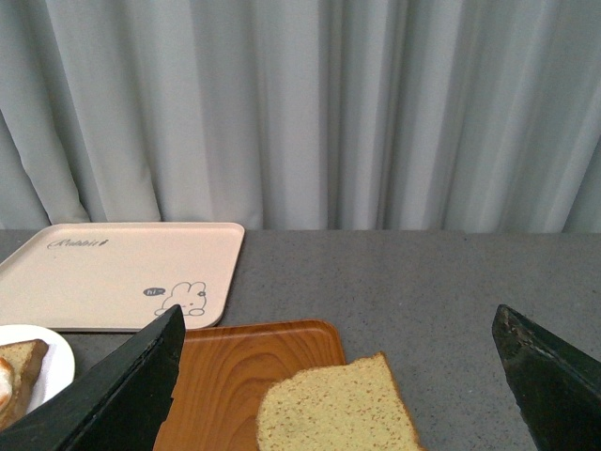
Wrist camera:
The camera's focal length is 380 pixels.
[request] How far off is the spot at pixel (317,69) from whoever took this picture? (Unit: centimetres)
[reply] 56.5 centimeters
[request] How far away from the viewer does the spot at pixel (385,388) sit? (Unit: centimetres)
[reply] 36.6 centimeters
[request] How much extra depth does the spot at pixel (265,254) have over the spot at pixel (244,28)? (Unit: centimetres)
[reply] 9.7 centimeters
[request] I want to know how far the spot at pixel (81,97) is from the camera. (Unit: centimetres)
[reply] 56.4 centimeters
